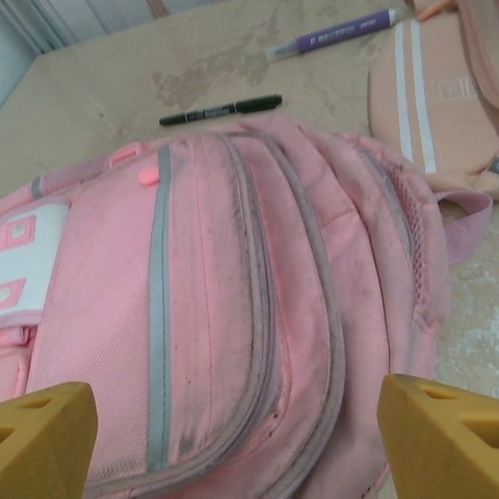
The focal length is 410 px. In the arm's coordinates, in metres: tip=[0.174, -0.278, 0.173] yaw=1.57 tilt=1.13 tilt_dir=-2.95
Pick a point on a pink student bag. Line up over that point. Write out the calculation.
Pink student bag: pixel (235, 280)
Spot straight below the gripper: (344, 479)
Error right in the image ≈ -0.025 m
Error up in the image ≈ 0.077 m
Image right, in the arm's axes = (cos(yaw), sin(yaw)) = (cos(1.57), sin(1.57)) = (0.001, 1.000)
Image up, in the arm's axes = (-sin(yaw), cos(yaw)) = (-1.000, 0.001)
Move = error right * image right + error up * image up = -0.025 * (0.001, 1.000) + 0.077 * (-1.000, 0.001) = (-0.077, -0.025) m
New position = tip + move = (0.174, -0.278) + (-0.077, -0.025) = (0.097, -0.303) m
Length of the move = sqrt((-0.077)^2 + (-0.025)^2) = 0.081 m
Already lined up (within 0.02 m)? 0.081 >= 0.02, so no
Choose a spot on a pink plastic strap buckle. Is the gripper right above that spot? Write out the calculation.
Pink plastic strap buckle: pixel (18, 233)
Spot straight below the gripper: (344, 479)
Error right in the image ≈ -0.216 m
Error up in the image ≈ 0.171 m
Image right, in the arm's axes = (cos(yaw), sin(yaw)) = (cos(1.57), sin(1.57)) = (0.001, 1.000)
Image up, in the arm's axes = (-sin(yaw), cos(yaw)) = (-1.000, 0.001)
Move = error right * image right + error up * image up = -0.216 * (0.001, 1.000) + 0.171 * (-1.000, 0.001) = (-0.171, -0.216) m
New position = tip + move = (0.174, -0.278) + (-0.171, -0.216) = (0.003, -0.494) m
Length of the move = sqrt((-0.171)^2 + (-0.216)^2) = 0.275 m
Lined up (within 0.02 m)? 0.275 >= 0.02, so no
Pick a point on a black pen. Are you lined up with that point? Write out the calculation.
Black pen: pixel (265, 103)
Spot straight below the gripper: (344, 479)
Error right in the image ≈ -0.022 m
Error up in the image ≈ 0.324 m
Image right, in the arm's axes = (cos(yaw), sin(yaw)) = (cos(1.57), sin(1.57)) = (0.001, 1.000)
Image up, in the arm's axes = (-sin(yaw), cos(yaw)) = (-1.000, 0.001)
Move = error right * image right + error up * image up = -0.022 * (0.001, 1.000) + 0.324 * (-1.000, 0.001) = (-0.324, -0.022) m
New position = tip + move = (0.174, -0.278) + (-0.324, -0.022) = (-0.150, -0.300) m
Length of the move = sqrt((-0.324)^2 + (-0.022)^2) = 0.325 m
Lined up (within 0.02 m)? 0.325 >= 0.02, so no
